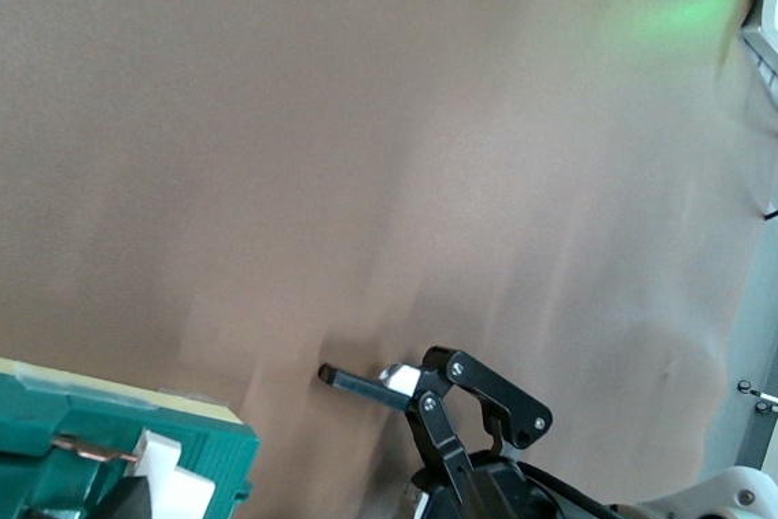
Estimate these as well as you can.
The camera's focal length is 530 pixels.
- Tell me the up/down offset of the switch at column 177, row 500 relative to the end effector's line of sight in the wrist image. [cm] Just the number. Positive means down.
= +0.4
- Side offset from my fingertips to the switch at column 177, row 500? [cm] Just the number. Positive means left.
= +3.9
